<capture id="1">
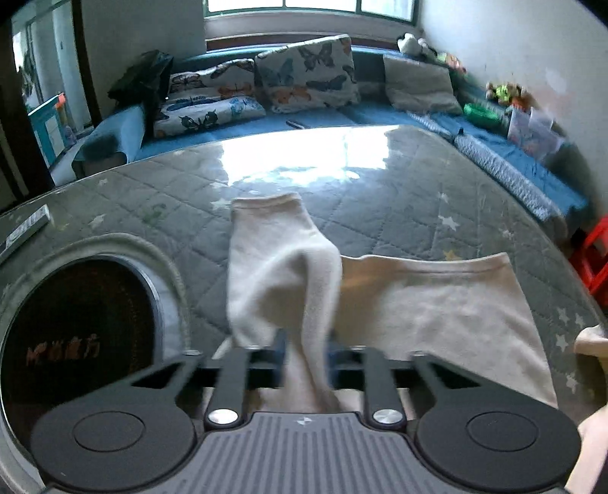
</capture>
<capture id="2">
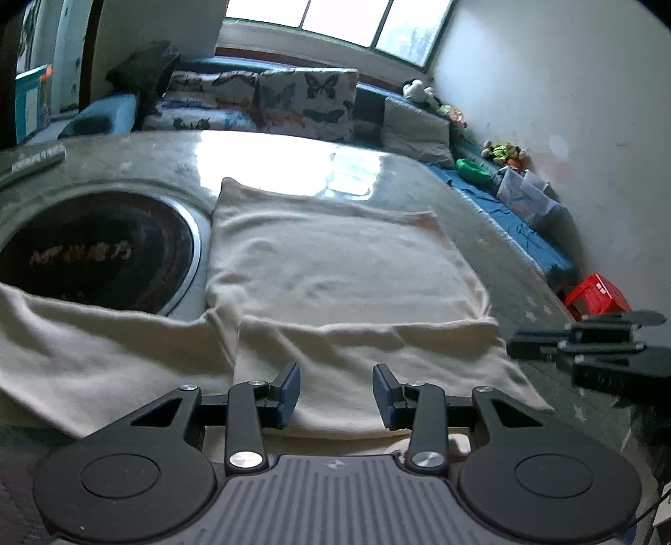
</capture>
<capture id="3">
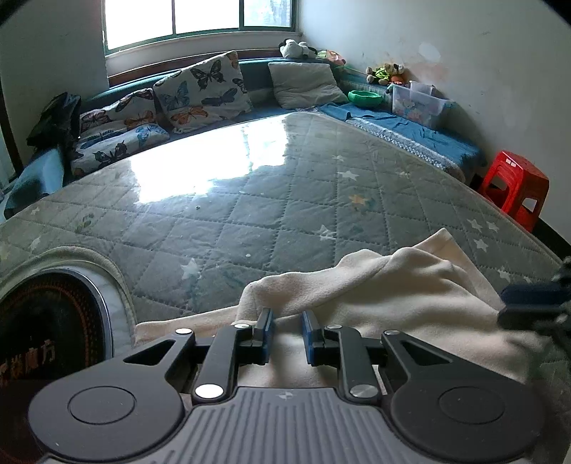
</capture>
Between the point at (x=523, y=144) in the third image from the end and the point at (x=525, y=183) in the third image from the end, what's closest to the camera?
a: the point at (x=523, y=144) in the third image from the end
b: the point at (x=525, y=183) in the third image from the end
b
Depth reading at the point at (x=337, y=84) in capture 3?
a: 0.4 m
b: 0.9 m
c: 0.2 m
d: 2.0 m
d
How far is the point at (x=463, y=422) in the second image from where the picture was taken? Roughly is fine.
0.1 m
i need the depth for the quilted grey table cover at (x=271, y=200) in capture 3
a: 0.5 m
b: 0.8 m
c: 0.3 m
c
